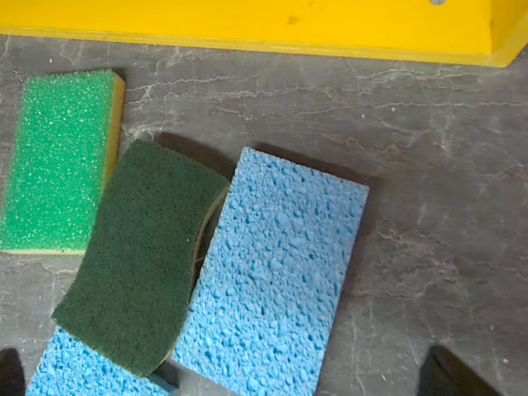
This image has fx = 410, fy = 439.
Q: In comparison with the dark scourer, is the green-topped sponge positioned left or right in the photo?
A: left
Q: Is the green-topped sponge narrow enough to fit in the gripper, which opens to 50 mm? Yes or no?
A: no
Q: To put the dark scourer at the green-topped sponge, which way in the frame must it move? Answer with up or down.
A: up
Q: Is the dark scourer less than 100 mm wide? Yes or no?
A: yes
